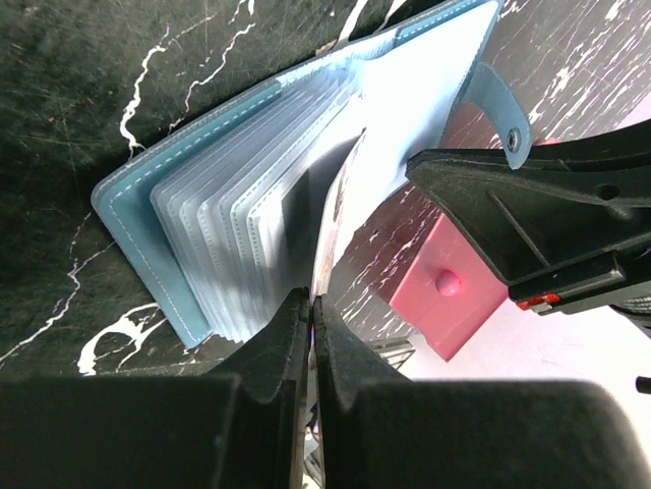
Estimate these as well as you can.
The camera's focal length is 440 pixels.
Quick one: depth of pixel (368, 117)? 0.149 m.
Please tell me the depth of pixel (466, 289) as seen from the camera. 0.348 m.
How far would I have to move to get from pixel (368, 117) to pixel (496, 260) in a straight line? 0.114 m.
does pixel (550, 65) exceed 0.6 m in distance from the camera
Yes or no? No.
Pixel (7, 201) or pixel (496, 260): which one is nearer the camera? Pixel (7, 201).
